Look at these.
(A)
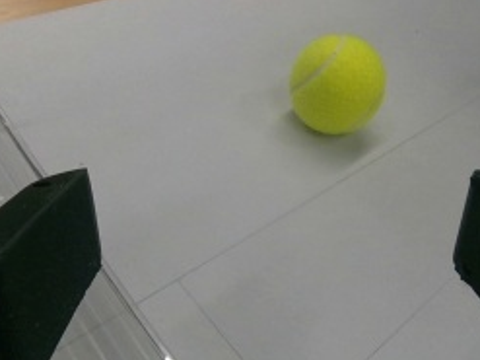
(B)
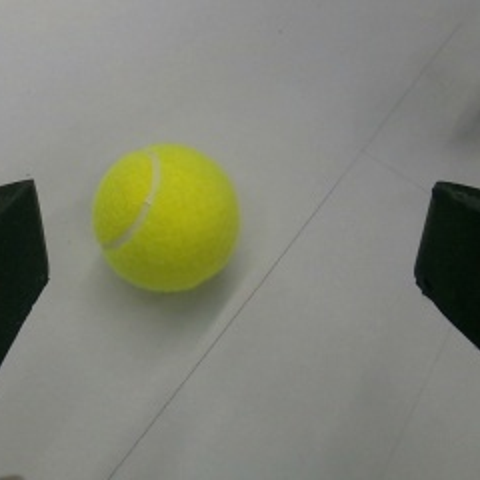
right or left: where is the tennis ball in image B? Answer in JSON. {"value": "left"}
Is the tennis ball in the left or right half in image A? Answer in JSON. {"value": "right"}
